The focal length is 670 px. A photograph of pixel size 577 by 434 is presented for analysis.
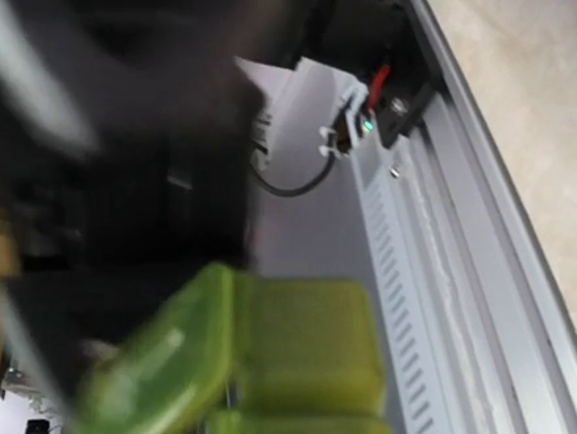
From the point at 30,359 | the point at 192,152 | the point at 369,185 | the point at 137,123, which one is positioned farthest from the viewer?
the point at 369,185

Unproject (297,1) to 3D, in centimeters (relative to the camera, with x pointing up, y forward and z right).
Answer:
(15.0, 45.9, 0.6)

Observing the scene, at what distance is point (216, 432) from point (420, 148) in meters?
0.38

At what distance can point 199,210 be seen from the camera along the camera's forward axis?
0.17 m

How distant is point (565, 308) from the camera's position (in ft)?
0.93

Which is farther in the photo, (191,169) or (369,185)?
(369,185)

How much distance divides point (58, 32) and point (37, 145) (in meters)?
0.07

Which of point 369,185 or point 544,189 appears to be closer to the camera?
point 544,189

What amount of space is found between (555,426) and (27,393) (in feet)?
11.23

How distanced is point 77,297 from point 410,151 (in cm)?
33.4

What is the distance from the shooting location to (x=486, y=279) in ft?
1.12

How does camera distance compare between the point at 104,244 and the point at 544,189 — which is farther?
the point at 544,189

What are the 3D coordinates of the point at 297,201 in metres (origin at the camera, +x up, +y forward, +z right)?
(0.015, 0.657, 0.008)

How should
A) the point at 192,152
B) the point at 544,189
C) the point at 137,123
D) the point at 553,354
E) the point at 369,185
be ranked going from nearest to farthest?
the point at 137,123
the point at 192,152
the point at 553,354
the point at 544,189
the point at 369,185

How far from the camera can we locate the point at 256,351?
9.3 centimetres

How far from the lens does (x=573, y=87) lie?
313 mm

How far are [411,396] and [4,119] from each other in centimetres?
29.5

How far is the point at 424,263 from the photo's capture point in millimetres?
401

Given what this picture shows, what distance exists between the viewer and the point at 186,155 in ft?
0.53

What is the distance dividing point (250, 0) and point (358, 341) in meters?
0.06

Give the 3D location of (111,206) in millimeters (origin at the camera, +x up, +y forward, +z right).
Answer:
(3, 166, -45)

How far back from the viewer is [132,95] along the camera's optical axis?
0.08 m

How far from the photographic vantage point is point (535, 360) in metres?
0.29
